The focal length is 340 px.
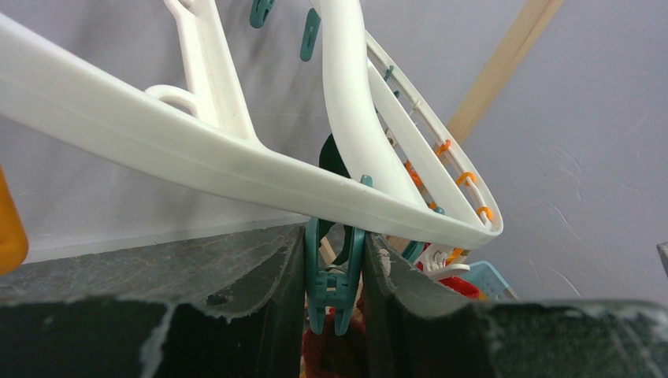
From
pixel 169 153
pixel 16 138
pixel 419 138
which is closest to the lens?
pixel 169 153

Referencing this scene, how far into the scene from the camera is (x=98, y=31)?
1.173ft

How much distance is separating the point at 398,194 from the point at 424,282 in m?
0.06

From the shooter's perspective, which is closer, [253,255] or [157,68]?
[157,68]

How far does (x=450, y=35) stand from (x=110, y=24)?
49.3cm

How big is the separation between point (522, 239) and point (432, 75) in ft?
1.17

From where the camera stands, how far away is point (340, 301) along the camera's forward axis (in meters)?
0.13

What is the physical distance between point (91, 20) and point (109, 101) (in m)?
0.39

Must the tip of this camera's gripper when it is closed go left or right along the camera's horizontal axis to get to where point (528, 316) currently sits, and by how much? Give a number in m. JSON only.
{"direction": "right", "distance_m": 0.020}

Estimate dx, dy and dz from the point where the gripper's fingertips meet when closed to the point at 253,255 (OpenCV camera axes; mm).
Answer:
(-151, 98, 456)

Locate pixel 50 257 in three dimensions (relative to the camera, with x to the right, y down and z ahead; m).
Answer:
(-0.414, 0.097, 0.484)

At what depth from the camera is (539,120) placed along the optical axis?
0.61m

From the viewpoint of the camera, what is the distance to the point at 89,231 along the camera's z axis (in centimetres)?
51.2

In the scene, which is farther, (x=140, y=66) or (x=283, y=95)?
(x=283, y=95)

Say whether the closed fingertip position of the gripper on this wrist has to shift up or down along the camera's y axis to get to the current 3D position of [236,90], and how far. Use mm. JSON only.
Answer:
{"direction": "up", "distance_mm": 48}

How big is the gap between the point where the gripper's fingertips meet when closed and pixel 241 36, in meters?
0.36

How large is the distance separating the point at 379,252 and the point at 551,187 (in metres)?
0.61

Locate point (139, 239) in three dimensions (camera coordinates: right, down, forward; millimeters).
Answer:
(-326, 80, 552)

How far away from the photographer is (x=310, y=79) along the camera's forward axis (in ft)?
1.68

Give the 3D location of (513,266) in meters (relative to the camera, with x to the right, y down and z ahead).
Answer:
(0.343, 0.151, 0.669)

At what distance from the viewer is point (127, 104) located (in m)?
0.06

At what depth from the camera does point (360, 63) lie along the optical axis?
0.546 feet

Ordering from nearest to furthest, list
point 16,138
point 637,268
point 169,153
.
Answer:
point 169,153 → point 16,138 → point 637,268

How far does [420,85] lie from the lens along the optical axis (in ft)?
2.06

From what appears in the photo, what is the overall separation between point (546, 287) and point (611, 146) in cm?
26.6

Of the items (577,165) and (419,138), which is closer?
(419,138)

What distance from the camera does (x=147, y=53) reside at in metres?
0.39
